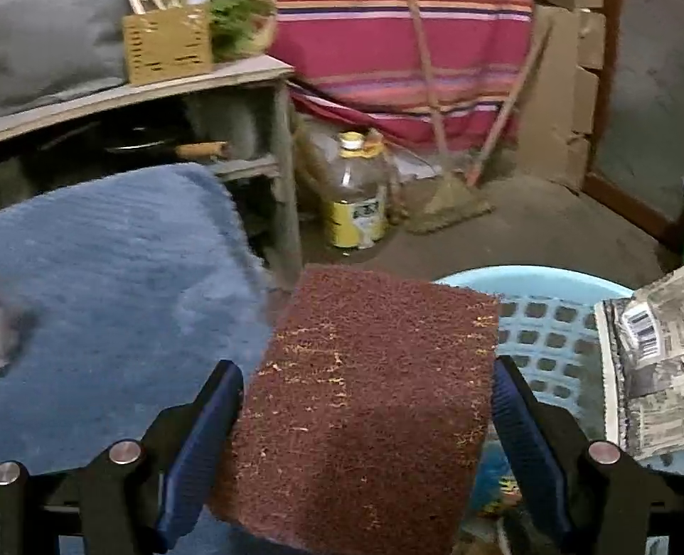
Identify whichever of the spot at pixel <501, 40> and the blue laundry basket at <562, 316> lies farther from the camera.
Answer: the spot at pixel <501, 40>
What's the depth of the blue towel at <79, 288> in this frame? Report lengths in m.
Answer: 0.275 metres
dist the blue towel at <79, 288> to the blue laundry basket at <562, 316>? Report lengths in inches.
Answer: 13.7 inches
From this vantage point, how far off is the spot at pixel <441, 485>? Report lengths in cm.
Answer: 9.0 centimetres
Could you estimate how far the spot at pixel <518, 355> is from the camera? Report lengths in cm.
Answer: 31.2 centimetres
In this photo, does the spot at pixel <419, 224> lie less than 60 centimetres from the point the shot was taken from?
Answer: nope
